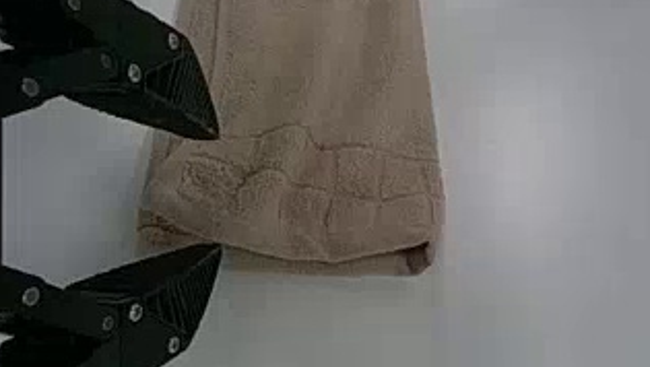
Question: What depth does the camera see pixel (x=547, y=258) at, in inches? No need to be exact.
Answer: It's roughly 11 in from the lens.

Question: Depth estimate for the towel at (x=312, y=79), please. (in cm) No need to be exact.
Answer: I'd say 28 cm.

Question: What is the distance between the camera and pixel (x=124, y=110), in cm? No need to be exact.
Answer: Roughly 16 cm from the viewpoint.

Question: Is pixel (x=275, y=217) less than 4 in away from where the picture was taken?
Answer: no

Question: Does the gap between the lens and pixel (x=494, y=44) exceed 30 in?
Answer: no

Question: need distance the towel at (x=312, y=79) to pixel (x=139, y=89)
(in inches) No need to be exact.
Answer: roughly 6 in

